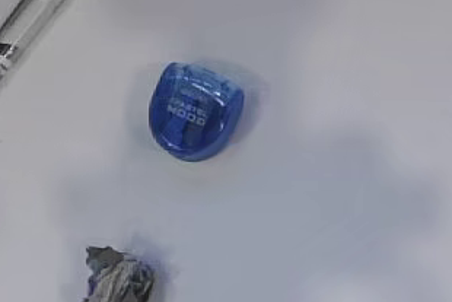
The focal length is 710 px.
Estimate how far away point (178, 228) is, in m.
0.325
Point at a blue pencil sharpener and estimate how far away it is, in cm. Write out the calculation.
Location: (194, 111)
Opposite edges: (175, 155), (210, 72)
Apparent size = sqrt((210 - 175)^2 + (155 - 72)^2) = 90 px
Real size ≈ 4.0 cm
Depth = focal length * real size / apparent size = 710 * 4.0 / 90 = 31.6 cm
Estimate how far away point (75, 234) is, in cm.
32.9
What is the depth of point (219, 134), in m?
0.308
